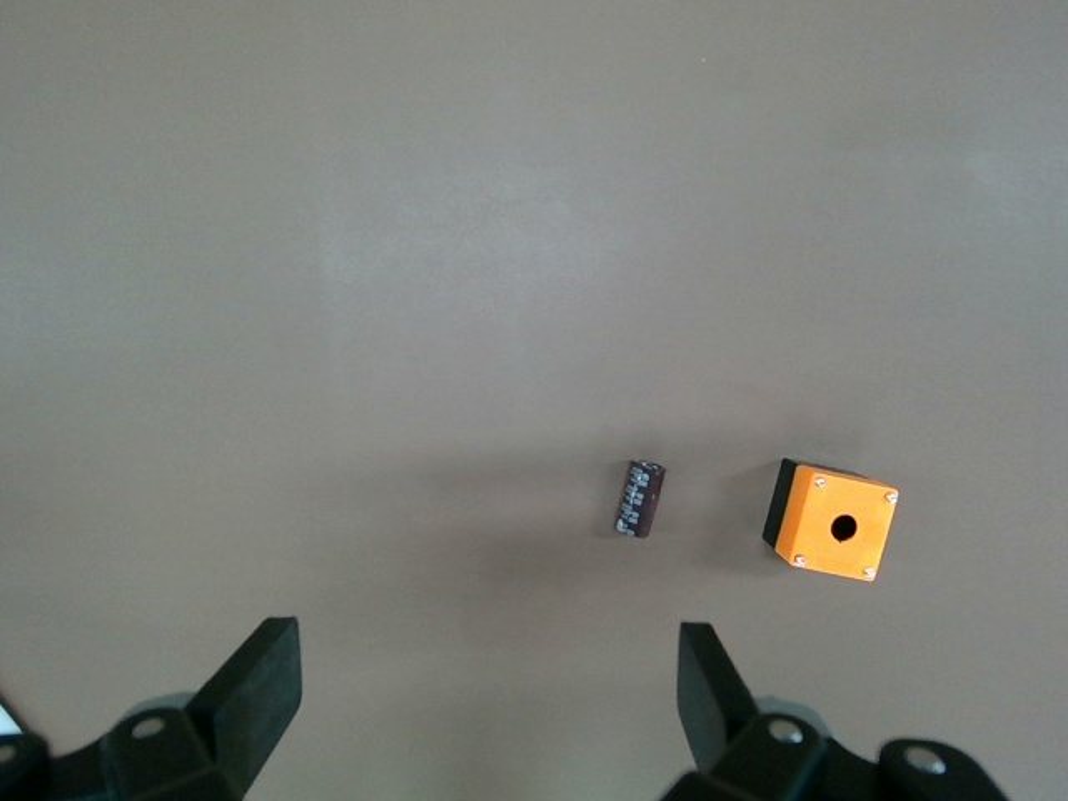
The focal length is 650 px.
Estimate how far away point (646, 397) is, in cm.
55.4
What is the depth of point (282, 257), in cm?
53.7
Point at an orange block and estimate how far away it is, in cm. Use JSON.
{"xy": [828, 516], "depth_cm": 50.4}
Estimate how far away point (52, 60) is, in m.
0.517
